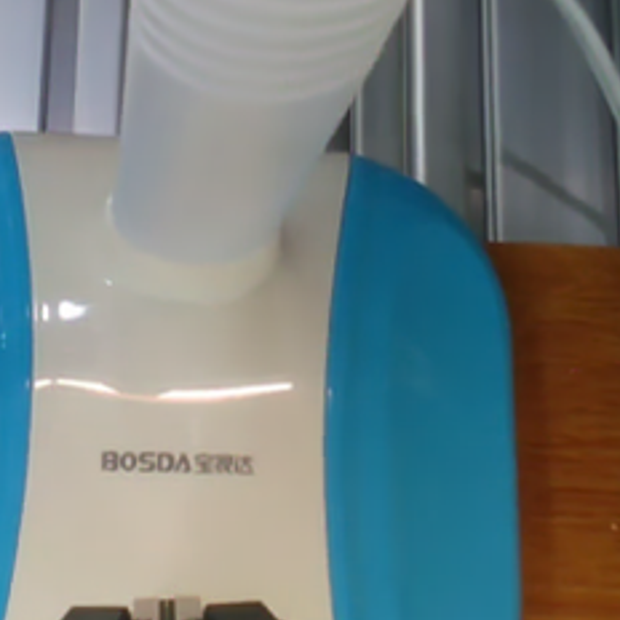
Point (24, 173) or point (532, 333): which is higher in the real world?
point (24, 173)
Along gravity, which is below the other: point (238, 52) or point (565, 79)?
point (565, 79)
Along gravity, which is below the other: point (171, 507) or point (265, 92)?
point (171, 507)
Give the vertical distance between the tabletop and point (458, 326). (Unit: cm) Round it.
3
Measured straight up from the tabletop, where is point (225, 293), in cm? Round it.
4
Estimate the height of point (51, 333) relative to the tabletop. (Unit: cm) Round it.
4
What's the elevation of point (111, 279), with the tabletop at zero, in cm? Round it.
4
